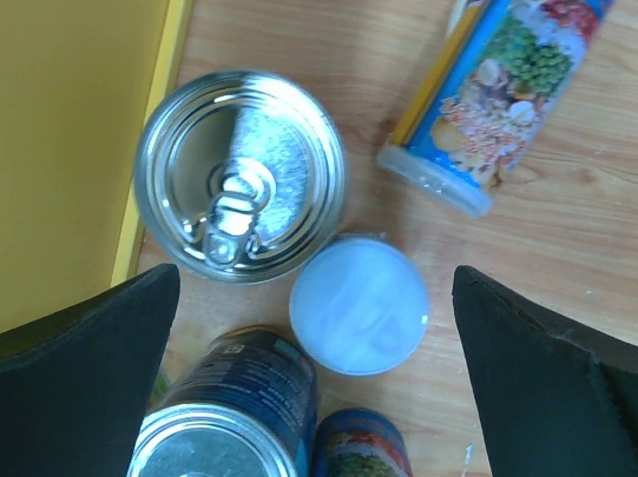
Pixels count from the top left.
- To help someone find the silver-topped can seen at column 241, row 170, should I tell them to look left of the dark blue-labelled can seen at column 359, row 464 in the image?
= yes
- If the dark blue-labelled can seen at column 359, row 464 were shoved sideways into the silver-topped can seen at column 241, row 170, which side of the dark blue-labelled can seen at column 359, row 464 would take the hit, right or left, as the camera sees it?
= left
